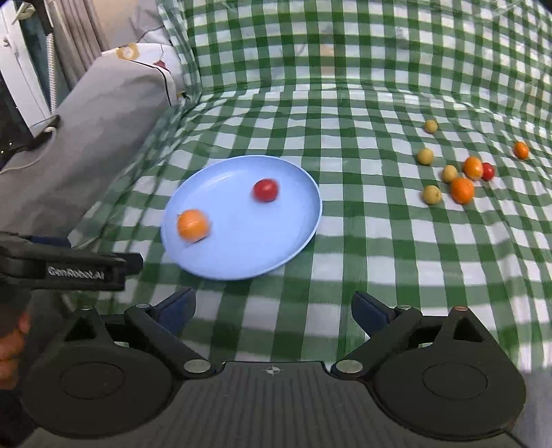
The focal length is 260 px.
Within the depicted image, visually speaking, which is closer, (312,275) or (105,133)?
(312,275)

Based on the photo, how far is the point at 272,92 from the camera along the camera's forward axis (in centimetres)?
51.8

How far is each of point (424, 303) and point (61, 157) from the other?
513 millimetres

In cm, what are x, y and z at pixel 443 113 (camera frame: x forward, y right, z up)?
(42.1, 36.2, 25.1)

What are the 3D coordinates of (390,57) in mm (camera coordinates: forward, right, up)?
(456, 270, 405)

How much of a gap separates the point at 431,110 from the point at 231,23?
49.7cm

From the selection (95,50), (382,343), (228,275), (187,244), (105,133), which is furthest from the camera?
(95,50)

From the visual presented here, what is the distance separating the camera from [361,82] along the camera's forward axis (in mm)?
515

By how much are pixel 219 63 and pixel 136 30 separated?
0.276 metres

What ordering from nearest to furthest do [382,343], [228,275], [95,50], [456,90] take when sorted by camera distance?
[382,343] < [228,275] < [456,90] < [95,50]

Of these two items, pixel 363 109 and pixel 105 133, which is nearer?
pixel 105 133

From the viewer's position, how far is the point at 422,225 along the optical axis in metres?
0.283

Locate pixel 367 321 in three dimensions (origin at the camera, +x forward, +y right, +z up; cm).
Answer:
(10.8, 4.3, -4.1)

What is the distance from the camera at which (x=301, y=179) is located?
32.8 cm

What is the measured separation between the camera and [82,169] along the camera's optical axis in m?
0.318

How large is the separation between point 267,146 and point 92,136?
0.304m

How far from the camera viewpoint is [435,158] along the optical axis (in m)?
0.351

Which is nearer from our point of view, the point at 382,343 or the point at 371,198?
the point at 382,343

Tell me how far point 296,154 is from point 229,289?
240mm

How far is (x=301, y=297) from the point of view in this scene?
250 mm

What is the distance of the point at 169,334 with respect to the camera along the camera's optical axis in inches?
2.79

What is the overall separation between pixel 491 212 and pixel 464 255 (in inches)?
4.15

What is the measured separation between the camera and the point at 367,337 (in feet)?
0.705
